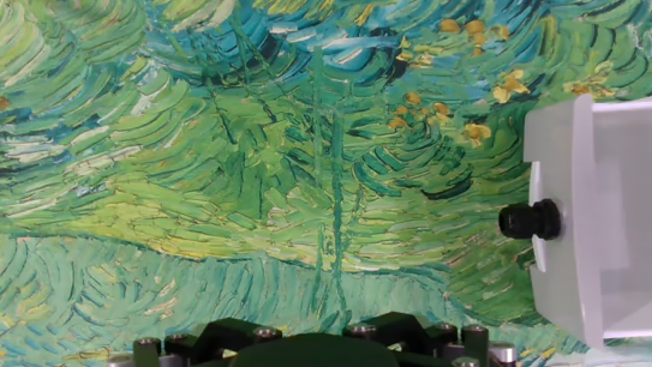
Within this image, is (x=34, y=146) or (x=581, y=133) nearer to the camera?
(x=581, y=133)

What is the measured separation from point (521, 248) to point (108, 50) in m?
0.38

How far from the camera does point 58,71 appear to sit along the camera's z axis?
439 mm

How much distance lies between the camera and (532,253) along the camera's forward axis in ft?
1.49

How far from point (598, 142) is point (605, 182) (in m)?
0.03

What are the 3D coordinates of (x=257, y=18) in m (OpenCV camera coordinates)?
(-0.056, -0.135, 0.443)

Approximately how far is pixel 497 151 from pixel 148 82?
293 mm

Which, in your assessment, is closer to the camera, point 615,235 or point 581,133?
point 581,133

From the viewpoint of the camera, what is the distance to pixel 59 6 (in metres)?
0.44

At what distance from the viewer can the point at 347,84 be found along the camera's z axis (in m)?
0.45

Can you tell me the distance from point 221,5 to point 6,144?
0.21 m

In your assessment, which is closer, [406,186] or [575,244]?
[575,244]

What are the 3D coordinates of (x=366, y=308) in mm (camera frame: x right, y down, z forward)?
(34, 104, 452)

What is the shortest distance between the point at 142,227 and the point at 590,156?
33.8 centimetres

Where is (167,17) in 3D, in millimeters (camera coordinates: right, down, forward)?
(-129, -136, 441)

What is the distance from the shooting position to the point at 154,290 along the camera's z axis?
446mm

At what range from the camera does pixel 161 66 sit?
441 millimetres

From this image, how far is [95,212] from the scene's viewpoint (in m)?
0.44

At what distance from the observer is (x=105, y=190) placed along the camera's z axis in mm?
442

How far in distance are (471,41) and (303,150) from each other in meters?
0.16

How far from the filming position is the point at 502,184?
17.85 inches
